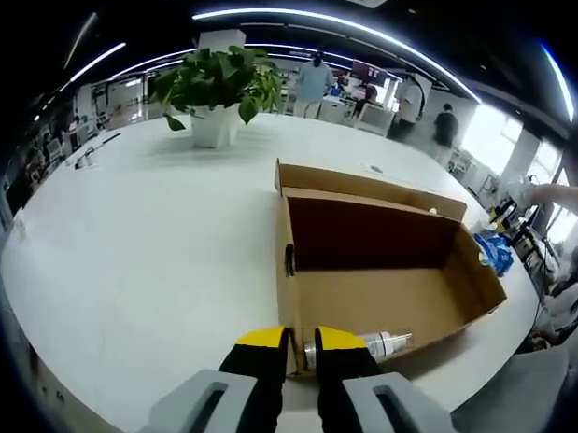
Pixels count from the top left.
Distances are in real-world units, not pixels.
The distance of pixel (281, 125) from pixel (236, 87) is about 0.40m.
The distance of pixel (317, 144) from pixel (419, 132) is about 2.88m.
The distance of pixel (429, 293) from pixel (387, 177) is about 0.38m.
